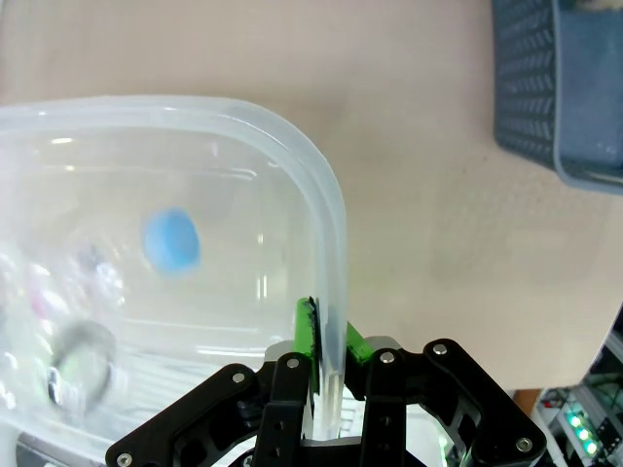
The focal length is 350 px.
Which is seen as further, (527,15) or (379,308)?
(379,308)

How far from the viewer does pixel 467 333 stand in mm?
379

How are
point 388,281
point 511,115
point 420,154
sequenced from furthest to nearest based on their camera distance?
point 388,281
point 420,154
point 511,115

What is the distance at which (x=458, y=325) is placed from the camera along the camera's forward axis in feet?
1.234

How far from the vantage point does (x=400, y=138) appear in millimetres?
311

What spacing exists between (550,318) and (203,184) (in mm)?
428

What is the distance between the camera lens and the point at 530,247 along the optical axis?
340mm

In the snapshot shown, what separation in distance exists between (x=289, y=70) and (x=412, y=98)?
0.376 feet

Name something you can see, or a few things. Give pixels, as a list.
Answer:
- blue cap [172, 242]

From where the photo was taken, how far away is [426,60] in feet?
0.931

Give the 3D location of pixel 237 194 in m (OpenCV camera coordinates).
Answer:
(-0.061, -0.038, 0.282)

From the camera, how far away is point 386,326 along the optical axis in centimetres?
38.0

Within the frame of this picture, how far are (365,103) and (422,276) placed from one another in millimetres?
184

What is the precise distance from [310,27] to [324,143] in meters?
0.110

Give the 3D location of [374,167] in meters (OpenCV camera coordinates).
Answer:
(0.058, -0.068, 0.322)

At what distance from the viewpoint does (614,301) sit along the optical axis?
359 mm

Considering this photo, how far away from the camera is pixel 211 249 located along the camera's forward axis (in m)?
0.297

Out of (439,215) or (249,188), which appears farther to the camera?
(439,215)
